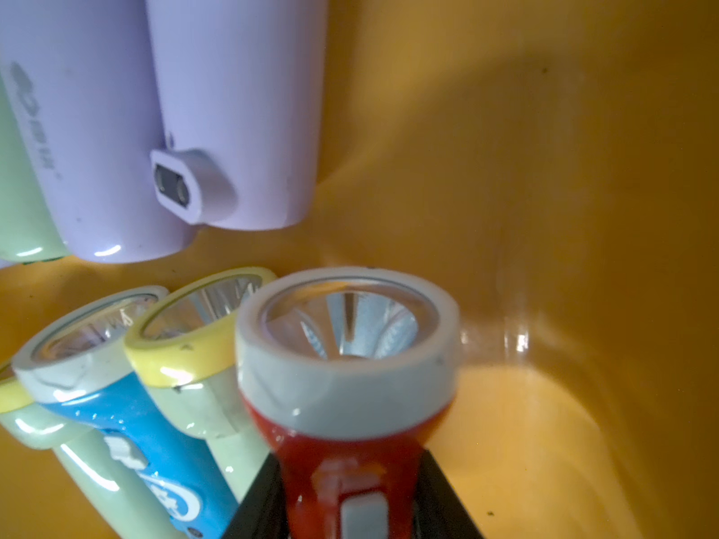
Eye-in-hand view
1. Depth to the surface at <185, 111>, please.
1: 119 millimeters
2: 60 millimeters
2
2. Depth to the surface at <614, 142>, please.
1: 71 millimeters
2: 32 millimeters
1
3. Depth to the surface at <372, 62>, please.
1: 125 millimeters
2: 75 millimeters
2
4. Depth to the surface at <92, 182>, please.
1: 70 millimeters
2: 17 millimeters
3: 34 millimeters
4: 8 millimeters
1
5. Depth to the surface at <540, 500>, please.
1: 119 millimeters
2: 187 millimeters
1
6. Depth to the surface at <1, 220>, please.
1: 59 millimeters
2: 84 millimeters
3: 120 millimeters
2
7. The surface at <41, 140> is how far from the camera?
1: 66 millimeters
2: 137 millimeters
1
8. How far is the surface at <41, 140> away from the surface at <1, 220>?
1: 173 millimeters
2: 84 millimeters
3: 41 millimeters
4: 354 millimeters
3
